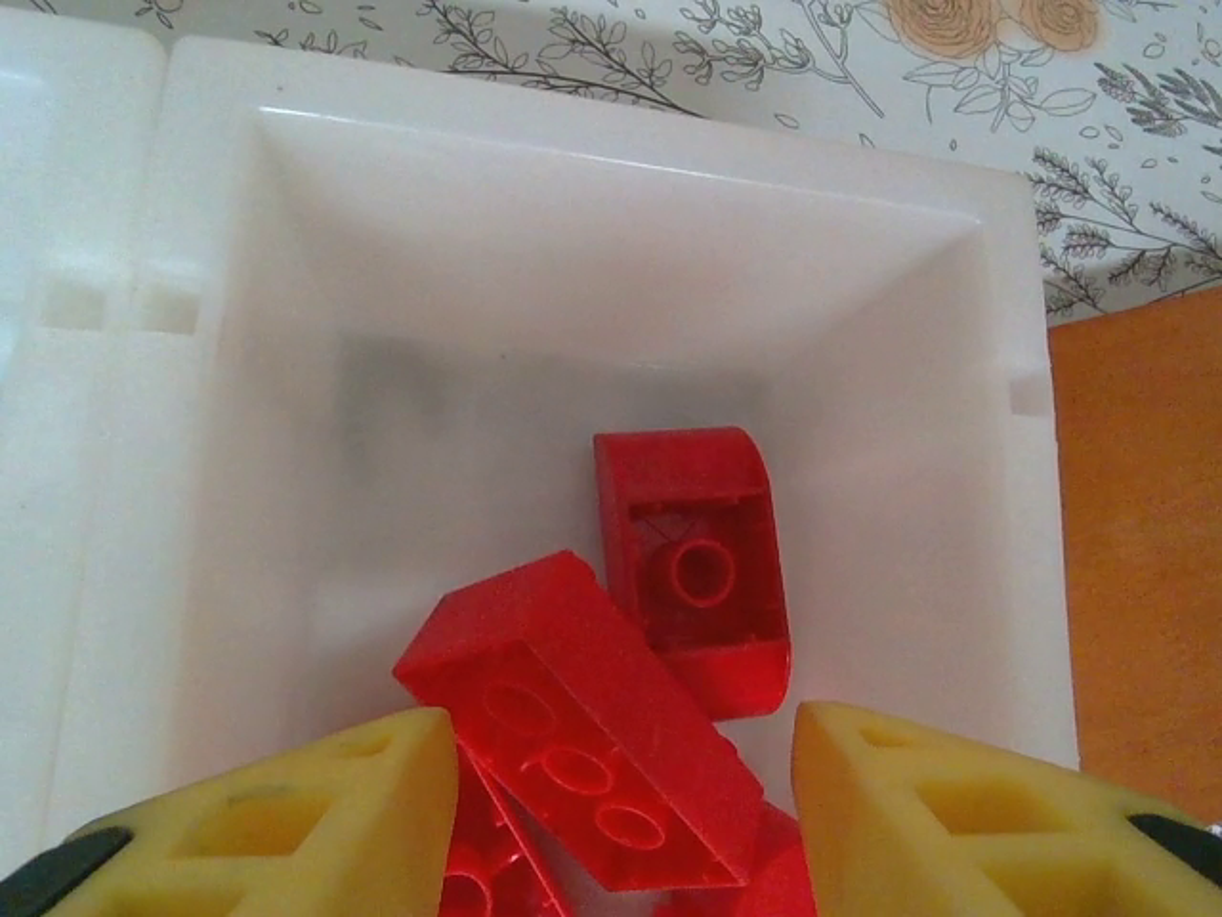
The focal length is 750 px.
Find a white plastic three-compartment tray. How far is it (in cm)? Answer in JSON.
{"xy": [212, 383], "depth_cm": 8.4}
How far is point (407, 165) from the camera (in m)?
0.10
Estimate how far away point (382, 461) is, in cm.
15.8
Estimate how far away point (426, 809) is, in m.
0.08
